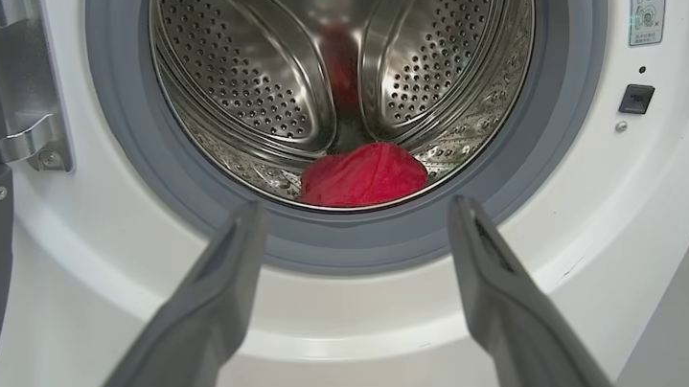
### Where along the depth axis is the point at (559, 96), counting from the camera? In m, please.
Around 0.287 m

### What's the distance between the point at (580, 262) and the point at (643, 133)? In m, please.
Around 0.105 m

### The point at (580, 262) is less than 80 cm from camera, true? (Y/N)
Y

